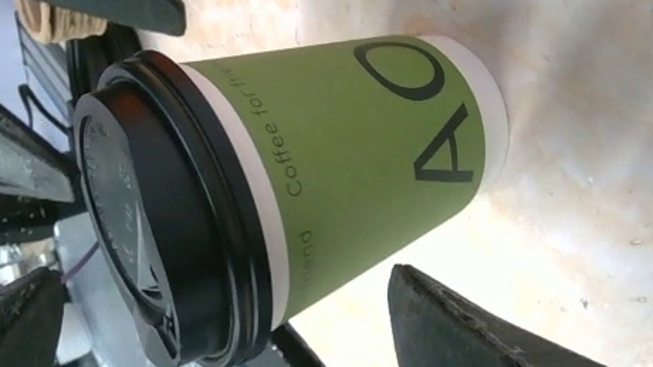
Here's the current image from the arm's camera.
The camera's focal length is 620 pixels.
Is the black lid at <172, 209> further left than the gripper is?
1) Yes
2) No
1
